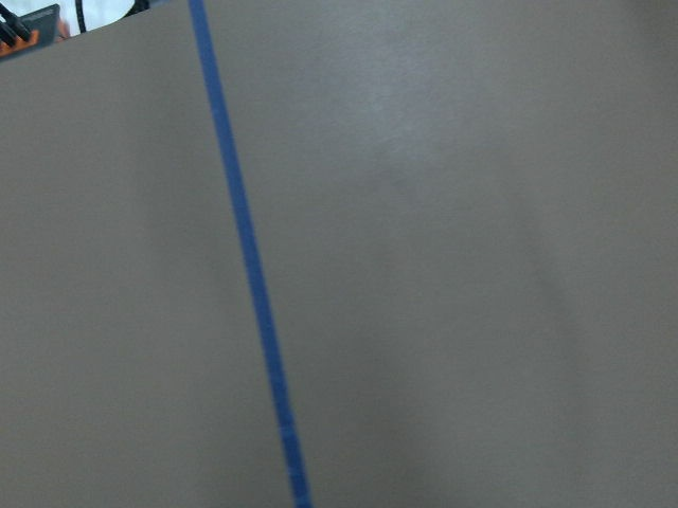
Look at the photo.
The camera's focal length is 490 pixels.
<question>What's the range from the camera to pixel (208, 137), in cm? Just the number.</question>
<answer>30.7</answer>
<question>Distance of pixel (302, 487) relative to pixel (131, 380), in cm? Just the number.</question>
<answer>11.9</answer>
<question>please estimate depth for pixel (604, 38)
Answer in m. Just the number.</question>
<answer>0.290</answer>
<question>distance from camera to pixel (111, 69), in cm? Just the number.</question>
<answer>31.9</answer>
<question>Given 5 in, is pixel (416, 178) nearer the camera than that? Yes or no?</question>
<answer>no</answer>
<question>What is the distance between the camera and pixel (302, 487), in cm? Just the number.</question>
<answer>27.7</answer>
